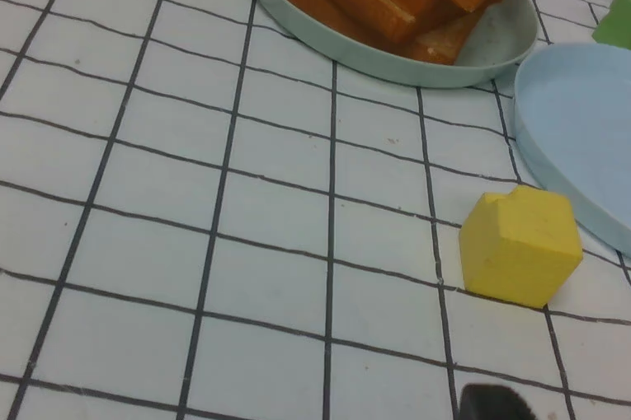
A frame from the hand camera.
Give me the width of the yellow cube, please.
5.1 centimetres
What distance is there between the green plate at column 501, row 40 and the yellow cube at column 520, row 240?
21.6 centimetres
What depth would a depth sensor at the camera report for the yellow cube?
28.3 centimetres
